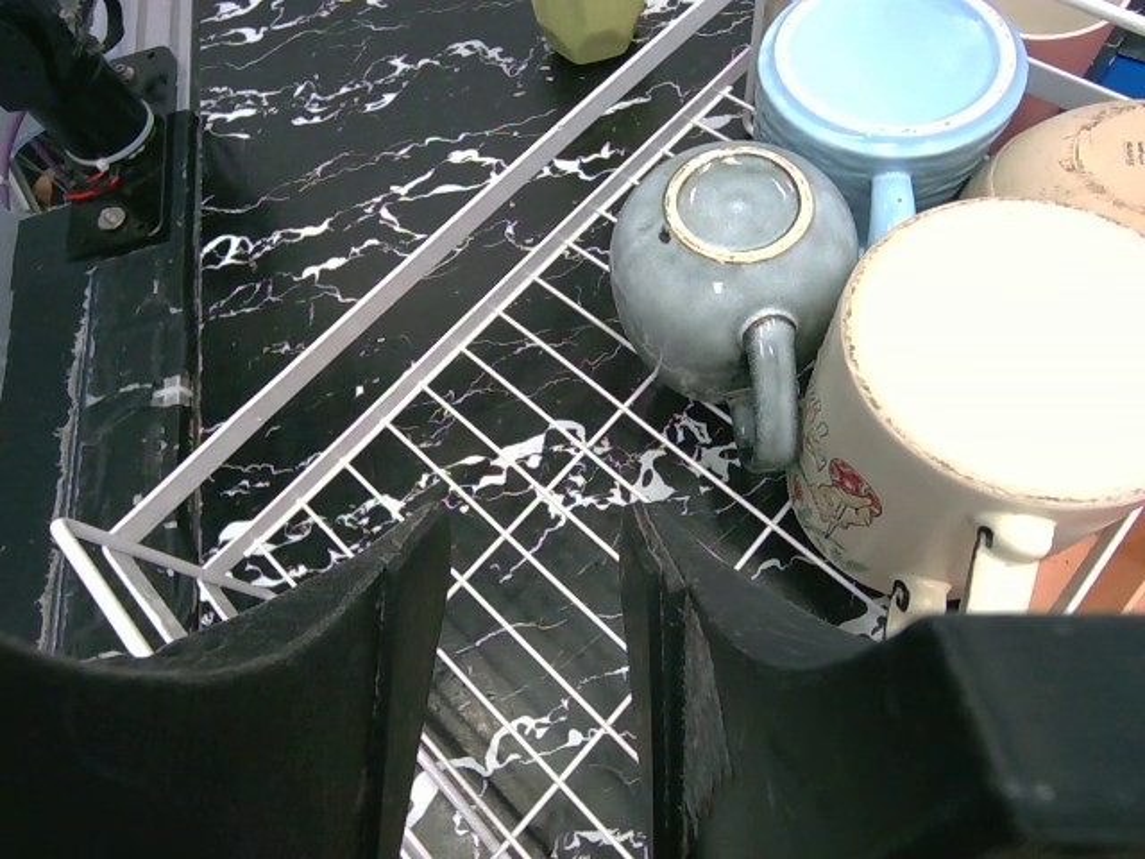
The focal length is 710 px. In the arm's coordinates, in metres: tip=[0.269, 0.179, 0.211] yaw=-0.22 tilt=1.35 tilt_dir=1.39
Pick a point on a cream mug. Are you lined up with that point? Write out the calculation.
Cream mug: pixel (972, 430)
Spot straight below the gripper: (604, 660)
Offset right in the image ≈ 0.109 m
Offset up in the image ≈ 0.030 m
Image right, in the arm's axes = (cos(yaw), sin(yaw)) = (cos(-0.22), sin(-0.22)) = (0.976, -0.218)
Image up, in the arm's axes = (-sin(yaw), cos(yaw)) = (0.218, 0.976)
Move = offset right × image right + offset up × image up = 0.109 × (0.976, -0.218) + 0.030 × (0.218, 0.976) = (0.113, 0.006) m
New position = tip + move = (0.269, 0.179) + (0.113, 0.006) = (0.382, 0.185) m
Distance to move = √(0.113² + 0.006²) = 0.113 m
Lined up (within 0.02 m)? 0.113 ≥ 0.02, so no
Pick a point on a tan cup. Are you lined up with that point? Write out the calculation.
Tan cup: pixel (1063, 36)
Spot straight below the gripper: (604, 660)
Offset right in the image ≈ 0.215 m
Offset up in the image ≈ 0.238 m
Image right, in the arm's axes = (cos(yaw), sin(yaw)) = (cos(-0.22), sin(-0.22)) = (0.976, -0.218)
Image up, in the arm's axes = (-sin(yaw), cos(yaw)) = (0.218, 0.976)
Move = offset right × image right + offset up × image up = 0.215 × (0.976, -0.218) + 0.238 × (0.218, 0.976) = (0.262, 0.185) m
New position = tip + move = (0.269, 0.179) + (0.262, 0.185) = (0.531, 0.364) m
Distance to move = √(0.262² + 0.185²) = 0.321 m
Lined up (within 0.02 m)? 0.321 ≥ 0.02, so no
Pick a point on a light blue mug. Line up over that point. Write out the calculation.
Light blue mug: pixel (891, 93)
Spot straight below the gripper: (604, 660)
Offset right in the image ≈ 0.126 m
Offset up in the image ≈ 0.184 m
Image right, in the arm's axes = (cos(yaw), sin(yaw)) = (cos(-0.22), sin(-0.22)) = (0.976, -0.218)
Image up, in the arm's axes = (-sin(yaw), cos(yaw)) = (0.218, 0.976)
Move = offset right × image right + offset up × image up = 0.126 × (0.976, -0.218) + 0.184 × (0.218, 0.976) = (0.163, 0.152) m
New position = tip + move = (0.269, 0.179) + (0.163, 0.152) = (0.432, 0.331) m
Distance to move = √(0.163² + 0.152²) = 0.223 m
Already lined up (within 0.02 m)? 0.223 ≥ 0.02, so no
